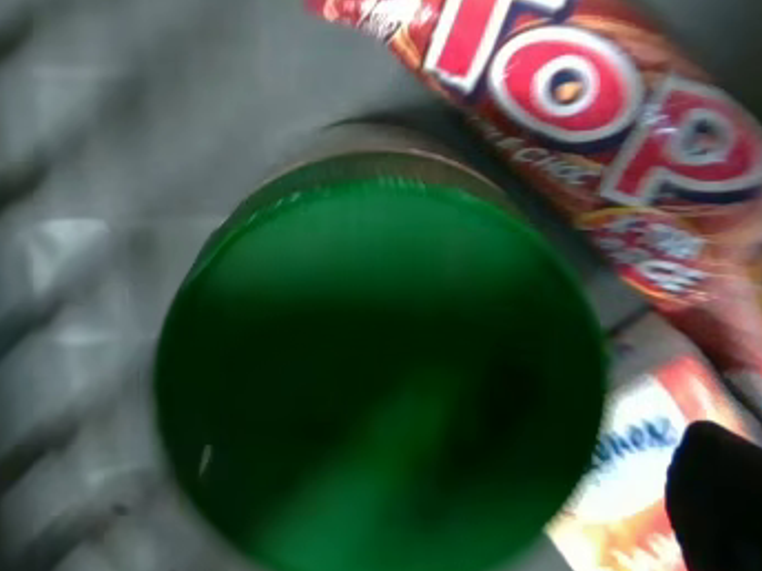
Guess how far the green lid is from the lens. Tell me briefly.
Looks like 97 millimeters.

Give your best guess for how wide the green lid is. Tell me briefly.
roughly 61 millimeters

